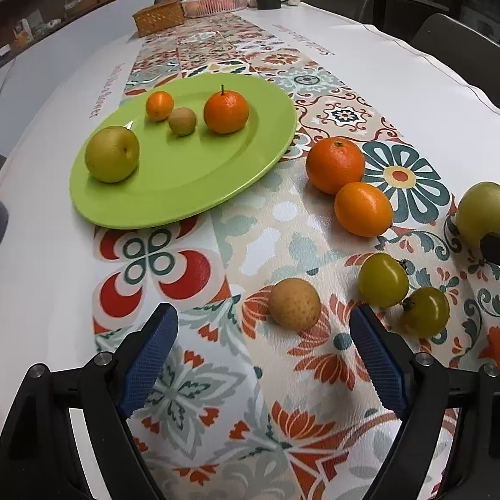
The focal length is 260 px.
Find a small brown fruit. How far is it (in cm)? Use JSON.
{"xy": [294, 304], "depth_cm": 11.9}
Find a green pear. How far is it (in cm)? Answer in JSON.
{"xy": [112, 154], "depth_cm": 16.9}
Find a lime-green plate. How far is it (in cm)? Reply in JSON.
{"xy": [182, 188], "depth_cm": 18.0}
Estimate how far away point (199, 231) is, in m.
0.172
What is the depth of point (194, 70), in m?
0.326
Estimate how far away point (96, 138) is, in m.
0.166
